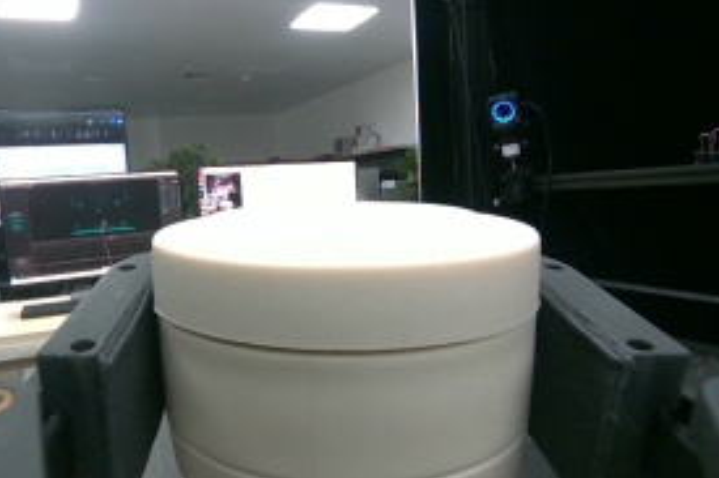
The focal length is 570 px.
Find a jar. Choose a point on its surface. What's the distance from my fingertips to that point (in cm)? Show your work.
Where the fingertips would meet: at (338, 287), depth ~ 11.4 cm
Jar: at (343, 353), depth ~ 6.6 cm
Ahead = object depth - fingertip depth = 6.6 - 11.4 = -4.8 cm
Right of the fingertips ~ -0.3 cm
Down from the fingertips ~ 0.5 cm
Total distance = sqrt(ahead**2 + right**2 + down**2) = sqrt((-4.8)**2 + (-0.3)**2 + 0.5**2) = 4.8 cm
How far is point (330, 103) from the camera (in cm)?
589.8
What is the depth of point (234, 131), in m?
6.219
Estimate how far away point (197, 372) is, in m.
0.076
